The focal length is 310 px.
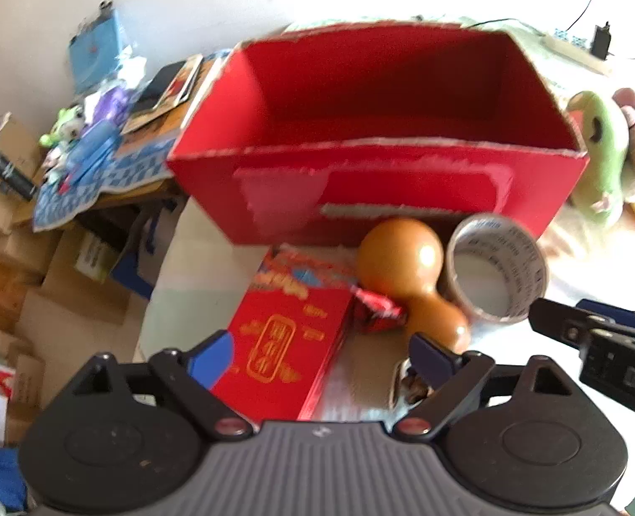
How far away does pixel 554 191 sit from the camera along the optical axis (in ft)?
0.543

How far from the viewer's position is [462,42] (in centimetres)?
23.9

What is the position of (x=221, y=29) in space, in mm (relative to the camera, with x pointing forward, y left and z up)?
(595, 241, 564)

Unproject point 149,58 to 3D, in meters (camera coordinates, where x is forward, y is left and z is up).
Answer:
(0.655, 0.478, 0.565)

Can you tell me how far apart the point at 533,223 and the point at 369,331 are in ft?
0.520

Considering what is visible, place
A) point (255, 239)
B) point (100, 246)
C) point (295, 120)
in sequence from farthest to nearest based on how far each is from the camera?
1. point (100, 246)
2. point (295, 120)
3. point (255, 239)

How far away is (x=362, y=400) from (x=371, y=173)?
0.548ft

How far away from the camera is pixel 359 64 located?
29.3 centimetres

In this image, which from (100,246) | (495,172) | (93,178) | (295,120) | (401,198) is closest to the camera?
(495,172)

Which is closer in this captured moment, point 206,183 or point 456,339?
point 456,339

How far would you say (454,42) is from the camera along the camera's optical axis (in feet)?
0.795

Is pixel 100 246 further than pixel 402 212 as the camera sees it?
Yes

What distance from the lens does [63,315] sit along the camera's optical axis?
3.849 feet

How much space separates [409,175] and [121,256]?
3.151ft

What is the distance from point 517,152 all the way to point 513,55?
0.564ft

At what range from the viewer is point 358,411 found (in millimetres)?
220

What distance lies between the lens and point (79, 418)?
5.0cm

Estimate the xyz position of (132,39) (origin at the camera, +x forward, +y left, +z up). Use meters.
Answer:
(0.587, 0.516, 0.603)

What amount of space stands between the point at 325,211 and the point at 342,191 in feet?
0.099

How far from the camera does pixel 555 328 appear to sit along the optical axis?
135 mm

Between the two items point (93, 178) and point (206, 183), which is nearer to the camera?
point (206, 183)

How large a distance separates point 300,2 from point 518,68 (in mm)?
551

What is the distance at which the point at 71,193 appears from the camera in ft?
1.653
